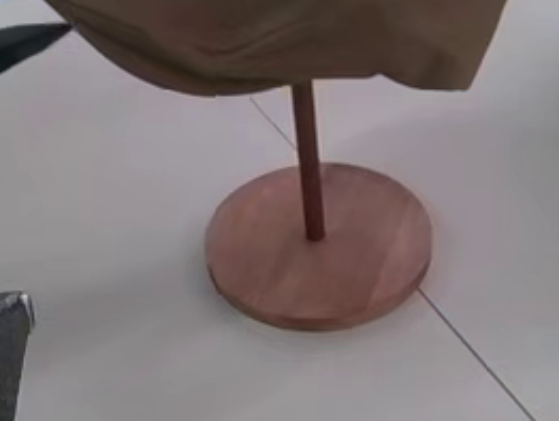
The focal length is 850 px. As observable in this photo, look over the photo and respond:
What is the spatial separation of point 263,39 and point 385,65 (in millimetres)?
53

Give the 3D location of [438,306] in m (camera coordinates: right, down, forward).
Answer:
(0.089, 0.055, 0.484)

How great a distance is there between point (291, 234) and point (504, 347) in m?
0.14

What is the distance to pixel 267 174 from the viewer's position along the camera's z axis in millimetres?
564

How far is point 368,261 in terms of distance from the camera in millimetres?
501

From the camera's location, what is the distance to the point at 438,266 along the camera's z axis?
0.51 m

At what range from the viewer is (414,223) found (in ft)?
1.72

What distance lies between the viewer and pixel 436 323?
0.47 m

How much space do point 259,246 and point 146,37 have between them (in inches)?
7.46

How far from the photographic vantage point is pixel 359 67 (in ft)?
1.20

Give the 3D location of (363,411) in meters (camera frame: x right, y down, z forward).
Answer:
(0.043, 0.103, 0.431)

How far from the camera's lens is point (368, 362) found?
17.95 inches

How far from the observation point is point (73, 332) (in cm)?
48.6

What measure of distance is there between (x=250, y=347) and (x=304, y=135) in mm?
121

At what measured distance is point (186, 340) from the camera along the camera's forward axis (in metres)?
0.47

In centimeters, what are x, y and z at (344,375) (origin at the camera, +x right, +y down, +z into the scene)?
(3.4, 8.8, 45.1)

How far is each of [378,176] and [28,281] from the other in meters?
0.23

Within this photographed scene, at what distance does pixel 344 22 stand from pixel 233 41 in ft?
0.15
